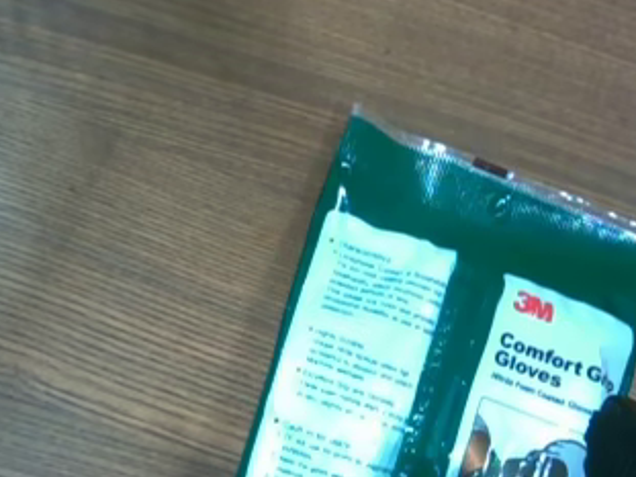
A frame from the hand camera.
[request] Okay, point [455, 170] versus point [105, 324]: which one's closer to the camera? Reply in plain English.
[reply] Looking at point [455, 170] and point [105, 324], the camera sits closer to point [105, 324].
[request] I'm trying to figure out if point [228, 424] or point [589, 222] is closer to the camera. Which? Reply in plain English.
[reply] Between point [228, 424] and point [589, 222], the lens is nearest to point [228, 424].
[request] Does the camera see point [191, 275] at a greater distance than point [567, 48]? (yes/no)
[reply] No.
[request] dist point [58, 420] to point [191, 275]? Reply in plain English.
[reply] The distance from point [58, 420] to point [191, 275] is 0.069 m.
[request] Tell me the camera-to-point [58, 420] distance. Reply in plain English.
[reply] Relative to the camera, point [58, 420] sits at a depth of 0.227 m.
